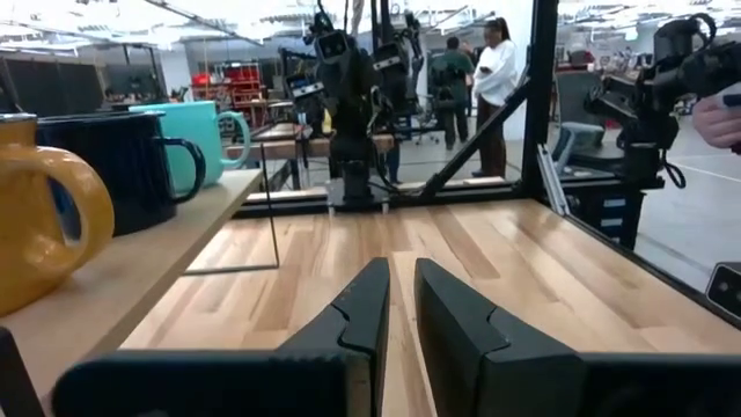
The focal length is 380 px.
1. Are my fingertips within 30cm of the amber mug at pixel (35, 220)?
yep
